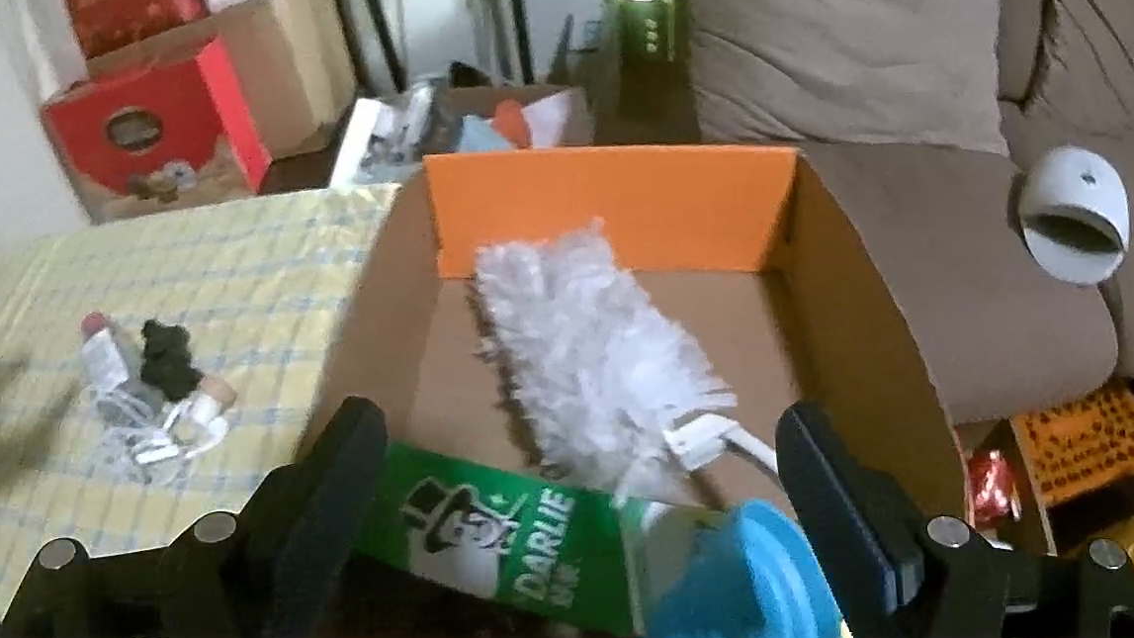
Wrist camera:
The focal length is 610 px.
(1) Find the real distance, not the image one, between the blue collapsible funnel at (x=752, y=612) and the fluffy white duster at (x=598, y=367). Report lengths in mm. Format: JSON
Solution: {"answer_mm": 135}
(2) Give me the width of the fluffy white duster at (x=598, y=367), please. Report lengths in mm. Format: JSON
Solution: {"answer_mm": 79}
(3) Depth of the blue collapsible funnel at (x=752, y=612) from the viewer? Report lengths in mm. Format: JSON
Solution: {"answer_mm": 135}
